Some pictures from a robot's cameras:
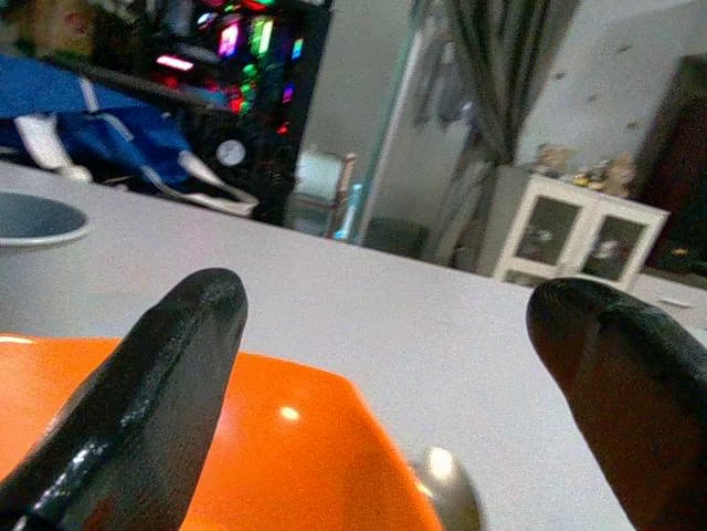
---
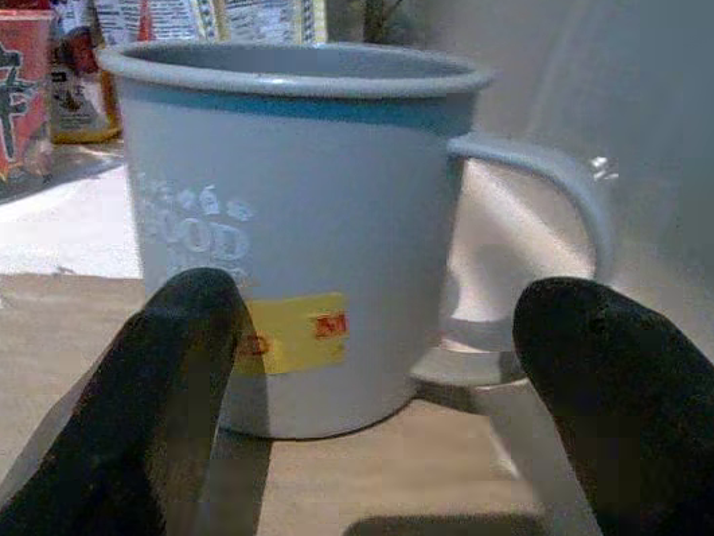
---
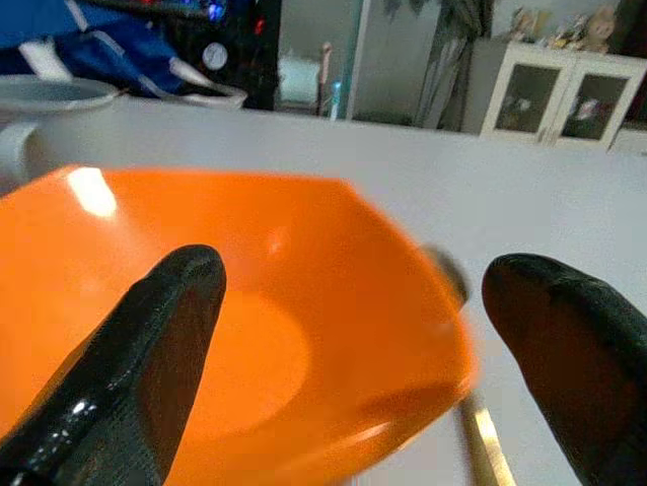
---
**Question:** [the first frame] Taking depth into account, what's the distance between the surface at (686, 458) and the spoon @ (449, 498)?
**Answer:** The 3D distance between the surface at (686, 458) and the spoon @ (449, 498) comes to 183 millimetres.

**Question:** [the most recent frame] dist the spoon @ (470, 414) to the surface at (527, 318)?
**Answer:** Measured point to point, the spoon @ (470, 414) and the surface at (527, 318) are 105 millimetres apart.

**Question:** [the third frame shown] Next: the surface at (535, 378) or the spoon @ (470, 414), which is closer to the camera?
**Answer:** The surface at (535, 378) and the spoon @ (470, 414) differ in depth, and the closer of them is the surface at (535, 378).

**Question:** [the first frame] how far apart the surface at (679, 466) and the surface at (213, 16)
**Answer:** In the real scene, the surface at (679, 466) and the surface at (213, 16) are separated by 1209 millimetres, point to point.

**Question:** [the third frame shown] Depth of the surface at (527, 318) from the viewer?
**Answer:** The surface at (527, 318) lies at roughly 86 millimetres from the camera.

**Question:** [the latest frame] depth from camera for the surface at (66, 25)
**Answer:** From the lens, the surface at (66, 25) is about 651 millimetres away.

